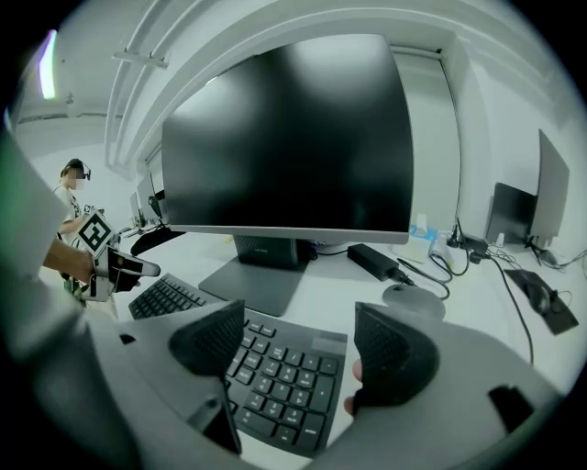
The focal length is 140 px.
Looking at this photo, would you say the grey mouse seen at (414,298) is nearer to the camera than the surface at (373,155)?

nope

